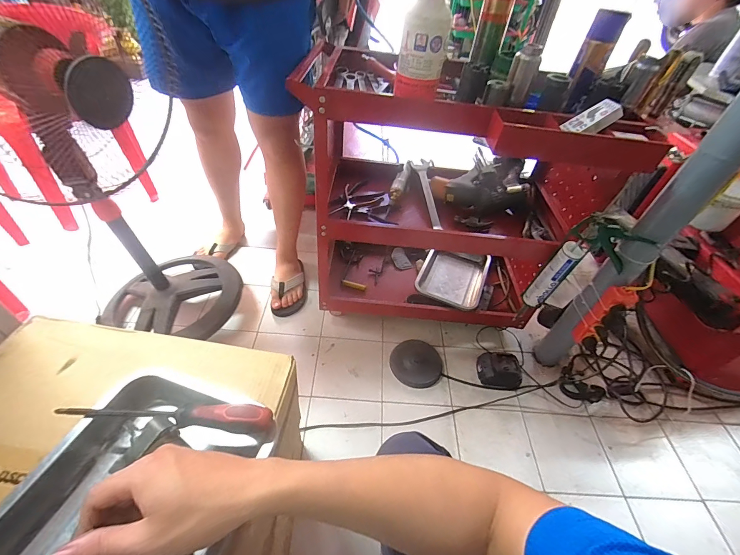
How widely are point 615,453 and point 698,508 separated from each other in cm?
17.6

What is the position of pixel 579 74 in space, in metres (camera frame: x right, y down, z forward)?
(0.422, -0.408, 0.673)

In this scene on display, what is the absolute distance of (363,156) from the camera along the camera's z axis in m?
1.563

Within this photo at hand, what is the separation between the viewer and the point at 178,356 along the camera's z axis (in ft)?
1.575

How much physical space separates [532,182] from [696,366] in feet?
2.560

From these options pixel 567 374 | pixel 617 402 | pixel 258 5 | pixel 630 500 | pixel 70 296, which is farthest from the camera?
pixel 70 296

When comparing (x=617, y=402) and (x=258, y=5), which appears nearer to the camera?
(x=258, y=5)

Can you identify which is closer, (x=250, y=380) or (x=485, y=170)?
(x=250, y=380)

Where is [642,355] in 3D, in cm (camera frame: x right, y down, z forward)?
(85.0, 24.4, 104.3)

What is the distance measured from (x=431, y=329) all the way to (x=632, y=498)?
634 mm

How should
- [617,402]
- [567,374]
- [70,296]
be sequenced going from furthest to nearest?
[70,296] > [567,374] > [617,402]

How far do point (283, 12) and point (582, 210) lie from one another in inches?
31.85

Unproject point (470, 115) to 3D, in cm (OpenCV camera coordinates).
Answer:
(19.0, -30.5, 62.9)

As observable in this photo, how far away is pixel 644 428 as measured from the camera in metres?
0.917

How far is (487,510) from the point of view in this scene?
11.80 inches

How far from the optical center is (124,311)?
1.015 metres

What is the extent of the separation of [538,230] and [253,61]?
32.39 inches

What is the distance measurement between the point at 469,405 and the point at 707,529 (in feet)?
1.801

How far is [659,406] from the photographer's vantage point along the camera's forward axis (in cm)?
96.9

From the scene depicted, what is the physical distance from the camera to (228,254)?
1242 millimetres

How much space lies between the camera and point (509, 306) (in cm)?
114.8

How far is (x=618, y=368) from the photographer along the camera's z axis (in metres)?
1.023

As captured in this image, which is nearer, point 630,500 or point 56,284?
point 630,500
